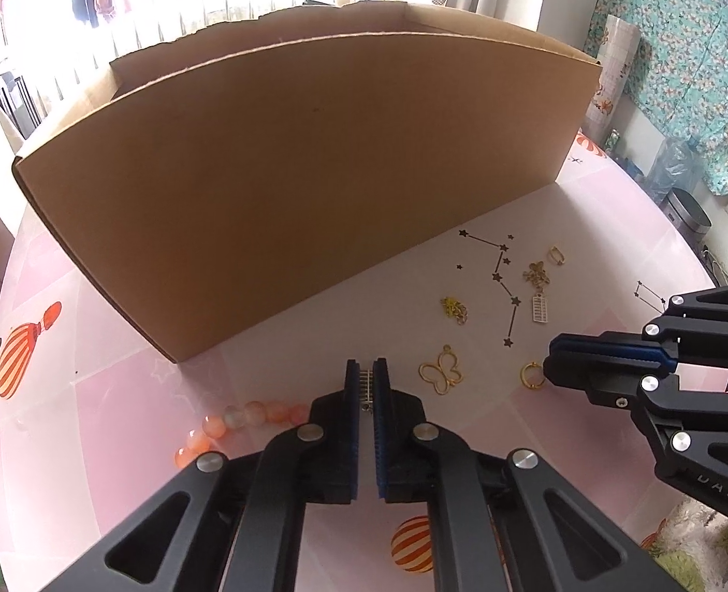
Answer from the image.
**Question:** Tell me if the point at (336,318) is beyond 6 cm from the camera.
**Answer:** Yes

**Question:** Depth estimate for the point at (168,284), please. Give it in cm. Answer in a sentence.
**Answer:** From the lens, the point at (168,284) is about 9.2 cm away.

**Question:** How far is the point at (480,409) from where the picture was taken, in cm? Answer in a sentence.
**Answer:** The point at (480,409) sits 12.2 cm from the camera.

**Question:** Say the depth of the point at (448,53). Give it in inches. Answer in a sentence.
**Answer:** Along the camera's viewing axis, the point at (448,53) is 3.1 in out.

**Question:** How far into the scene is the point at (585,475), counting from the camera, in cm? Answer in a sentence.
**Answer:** The depth of the point at (585,475) is 10.1 cm.

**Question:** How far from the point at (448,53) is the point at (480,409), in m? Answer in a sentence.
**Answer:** distance from the point at (480,409) to the point at (448,53) is roughly 0.135 m

